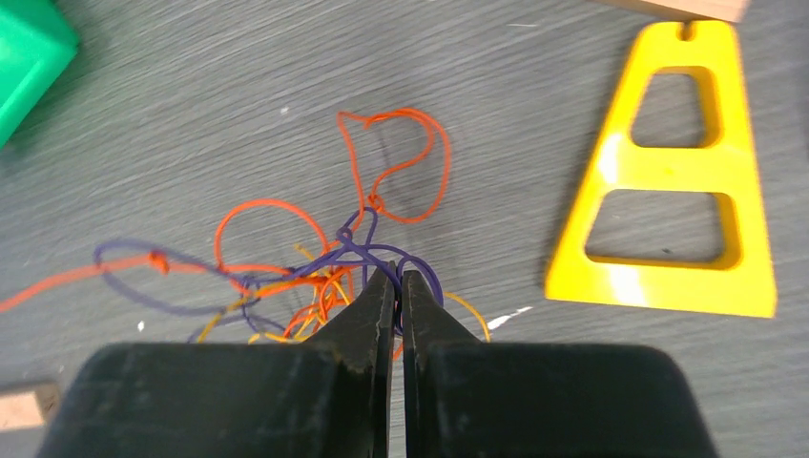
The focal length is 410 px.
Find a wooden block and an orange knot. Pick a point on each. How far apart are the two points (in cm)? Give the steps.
Wooden block: pixel (29, 405), depth ≈ 28.1 cm
Orange knot: pixel (158, 261), depth ≈ 25.9 cm
Gap across the image ≈ 14.3 cm
Depth gap = 28.1 - 25.9 = 2.2 cm
Straight-line distance = √(gap across the image² + depth gap²) = √(14.3² + 2.2²) = 14.5 cm
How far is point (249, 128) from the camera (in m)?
0.233
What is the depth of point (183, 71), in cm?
23.6
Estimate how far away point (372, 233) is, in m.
0.226
